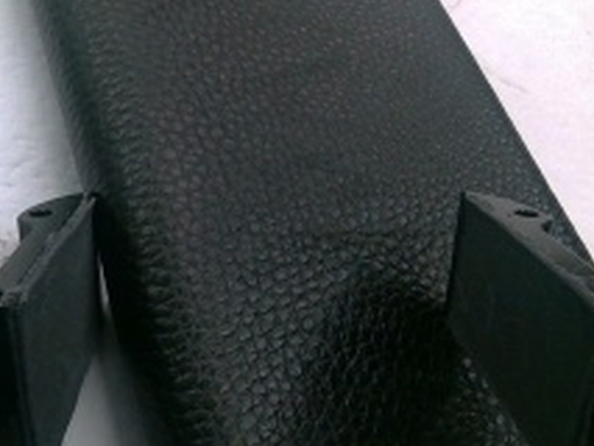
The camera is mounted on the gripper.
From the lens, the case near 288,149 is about 107 millimetres away.
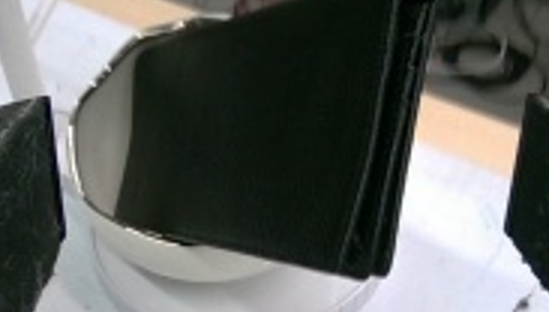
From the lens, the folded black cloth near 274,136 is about 224 millimetres away.
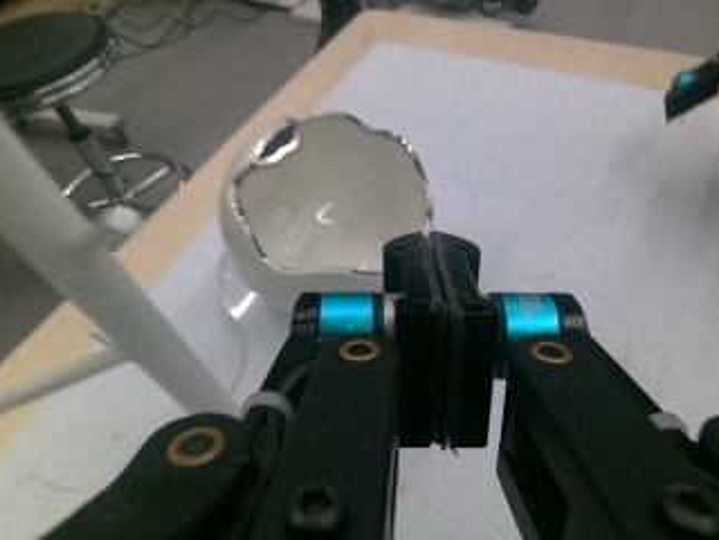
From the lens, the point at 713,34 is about 1612 millimetres away.
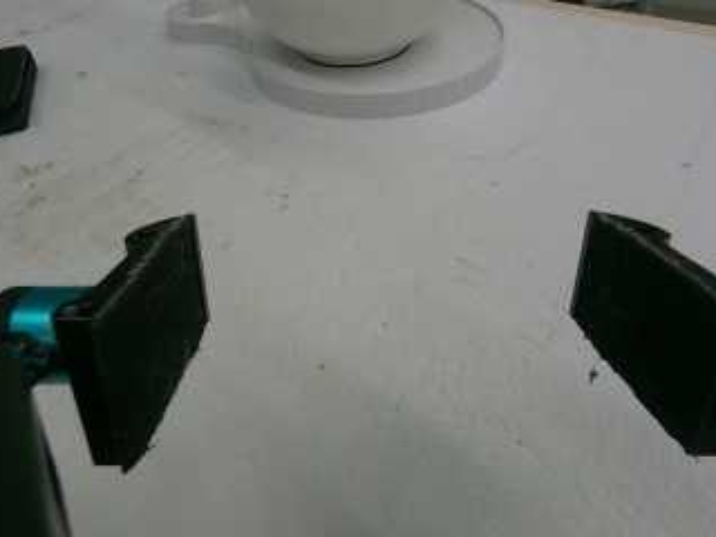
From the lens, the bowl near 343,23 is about 253 millimetres away.
